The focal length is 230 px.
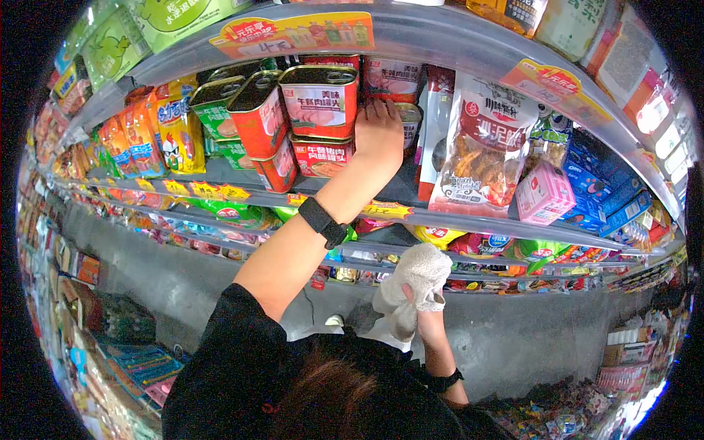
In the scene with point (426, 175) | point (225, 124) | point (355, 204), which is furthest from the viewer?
point (426, 175)

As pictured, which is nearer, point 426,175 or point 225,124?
point 225,124

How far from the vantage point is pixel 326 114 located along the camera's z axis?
0.265m

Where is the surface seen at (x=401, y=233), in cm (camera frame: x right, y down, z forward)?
(11.1, 4.0, 59.1)

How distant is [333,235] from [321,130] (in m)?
0.149

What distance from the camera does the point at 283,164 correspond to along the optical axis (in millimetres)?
330

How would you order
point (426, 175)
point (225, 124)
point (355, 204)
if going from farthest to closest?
point (426, 175), point (225, 124), point (355, 204)

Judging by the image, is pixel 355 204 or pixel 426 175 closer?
pixel 355 204

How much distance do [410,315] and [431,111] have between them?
32.3 centimetres

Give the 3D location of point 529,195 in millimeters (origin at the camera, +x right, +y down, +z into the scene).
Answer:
(309, -42, 324)

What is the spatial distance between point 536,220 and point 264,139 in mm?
479

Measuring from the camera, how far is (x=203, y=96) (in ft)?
0.782

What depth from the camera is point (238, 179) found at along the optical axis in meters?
0.385

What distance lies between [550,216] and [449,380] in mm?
351

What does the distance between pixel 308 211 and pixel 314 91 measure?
143 mm

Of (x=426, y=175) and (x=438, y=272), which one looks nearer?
(x=438, y=272)

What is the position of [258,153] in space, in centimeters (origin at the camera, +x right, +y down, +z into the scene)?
(-13.8, -8.9, 27.8)

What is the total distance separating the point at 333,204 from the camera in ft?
0.782

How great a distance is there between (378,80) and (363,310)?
3.845 feet

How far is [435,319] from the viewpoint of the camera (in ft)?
1.018

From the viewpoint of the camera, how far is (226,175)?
15.43 inches

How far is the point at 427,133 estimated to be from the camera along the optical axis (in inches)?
12.84

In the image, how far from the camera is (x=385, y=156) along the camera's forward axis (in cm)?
26.3
